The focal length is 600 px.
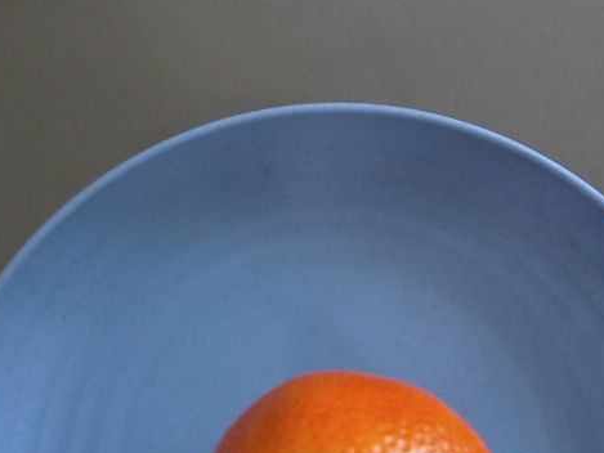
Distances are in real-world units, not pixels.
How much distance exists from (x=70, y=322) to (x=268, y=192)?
2.71 inches

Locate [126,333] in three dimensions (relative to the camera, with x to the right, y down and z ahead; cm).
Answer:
(-5.3, 3.3, 18.2)

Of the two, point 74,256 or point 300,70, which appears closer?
point 74,256

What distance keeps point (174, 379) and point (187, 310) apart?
0.021 meters

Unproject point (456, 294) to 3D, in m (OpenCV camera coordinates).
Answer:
(0.048, 0.021, 0.188)

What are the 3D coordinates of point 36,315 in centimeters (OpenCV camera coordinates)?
(-7.4, 2.5, 16.7)

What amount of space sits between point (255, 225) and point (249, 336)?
35 millimetres

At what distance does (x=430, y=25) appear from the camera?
0.199 meters

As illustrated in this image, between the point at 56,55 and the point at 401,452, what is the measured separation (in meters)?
0.165

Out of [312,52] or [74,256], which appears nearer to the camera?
[74,256]

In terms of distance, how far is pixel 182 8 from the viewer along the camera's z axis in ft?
0.655

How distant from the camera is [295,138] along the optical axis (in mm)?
171

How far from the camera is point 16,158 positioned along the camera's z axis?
0.198 meters

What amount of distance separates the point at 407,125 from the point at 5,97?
135 millimetres

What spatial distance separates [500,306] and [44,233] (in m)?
0.135

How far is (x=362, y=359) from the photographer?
187 millimetres

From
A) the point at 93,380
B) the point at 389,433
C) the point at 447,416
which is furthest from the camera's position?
the point at 93,380

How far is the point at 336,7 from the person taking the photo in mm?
200

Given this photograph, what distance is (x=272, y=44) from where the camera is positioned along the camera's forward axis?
199 mm

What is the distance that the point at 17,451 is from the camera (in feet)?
0.563

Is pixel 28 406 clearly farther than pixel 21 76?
No

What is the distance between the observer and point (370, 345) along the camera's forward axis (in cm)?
18.7

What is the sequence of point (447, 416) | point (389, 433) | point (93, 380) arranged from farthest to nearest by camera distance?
point (93, 380) → point (447, 416) → point (389, 433)
